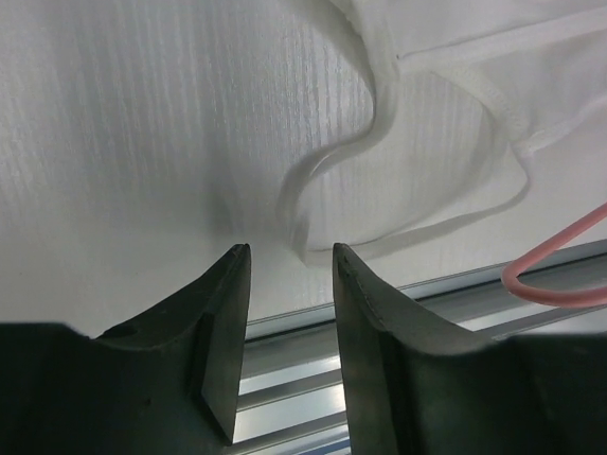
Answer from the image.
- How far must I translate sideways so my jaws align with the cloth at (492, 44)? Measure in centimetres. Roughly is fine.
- 8 cm to the right
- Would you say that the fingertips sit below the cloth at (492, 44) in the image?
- Yes
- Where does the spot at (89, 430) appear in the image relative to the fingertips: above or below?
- Below
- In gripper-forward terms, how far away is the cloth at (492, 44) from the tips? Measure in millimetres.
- About 64 mm
